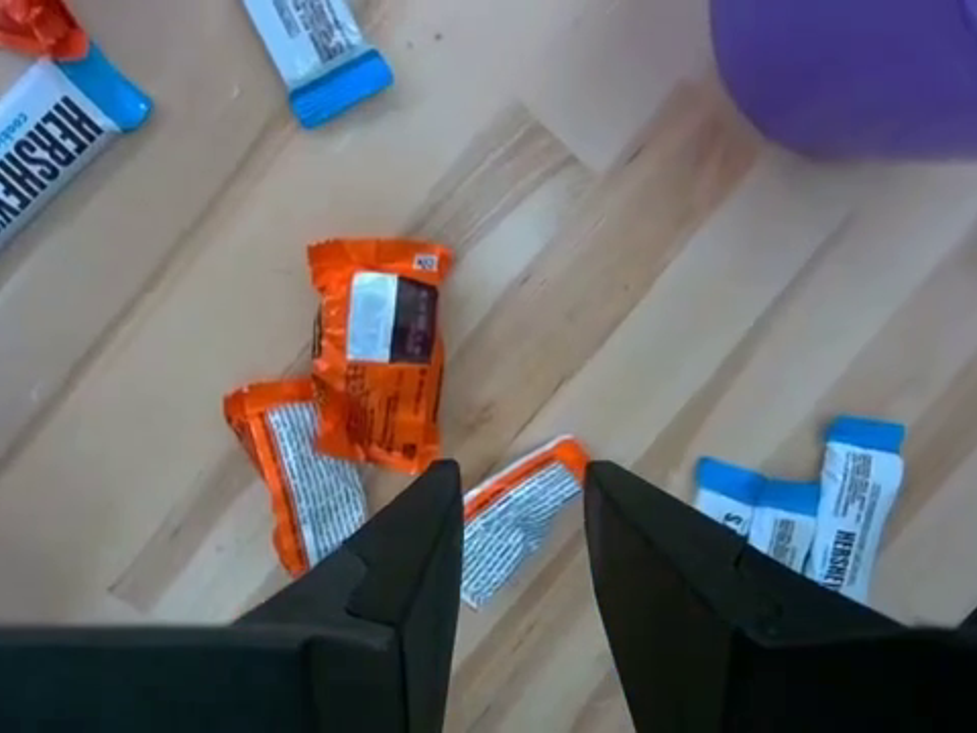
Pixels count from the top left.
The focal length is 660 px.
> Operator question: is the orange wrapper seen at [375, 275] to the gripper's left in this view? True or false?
True.
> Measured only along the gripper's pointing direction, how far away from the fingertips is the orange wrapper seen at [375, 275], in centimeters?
12 centimeters.
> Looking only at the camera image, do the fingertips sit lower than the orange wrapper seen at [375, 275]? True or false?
True.
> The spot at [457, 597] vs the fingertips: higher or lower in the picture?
Lower.
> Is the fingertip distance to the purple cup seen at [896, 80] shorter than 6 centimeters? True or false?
False.
